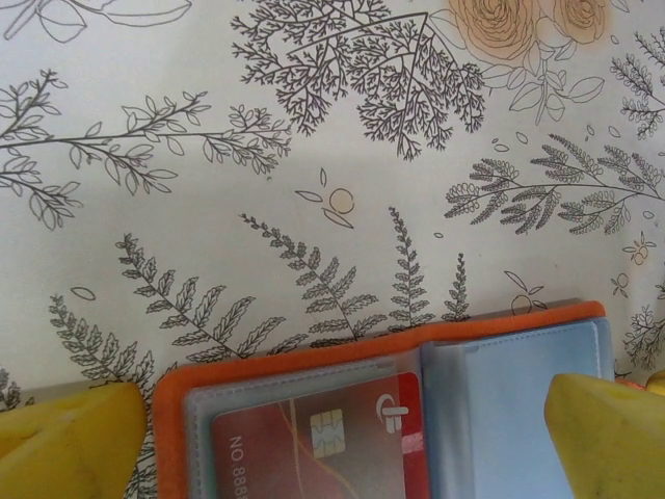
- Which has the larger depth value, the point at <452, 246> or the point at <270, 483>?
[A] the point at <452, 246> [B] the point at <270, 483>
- [A]
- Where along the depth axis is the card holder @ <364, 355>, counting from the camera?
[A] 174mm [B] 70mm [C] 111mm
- [C]
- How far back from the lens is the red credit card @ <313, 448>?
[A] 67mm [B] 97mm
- [B]
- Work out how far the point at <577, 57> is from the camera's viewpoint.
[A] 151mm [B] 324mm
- [A]
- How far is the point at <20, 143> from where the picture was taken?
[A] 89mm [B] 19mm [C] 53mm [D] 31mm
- [A]
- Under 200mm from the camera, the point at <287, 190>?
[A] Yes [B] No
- [A]
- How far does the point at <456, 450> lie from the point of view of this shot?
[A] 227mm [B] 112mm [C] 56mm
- [B]
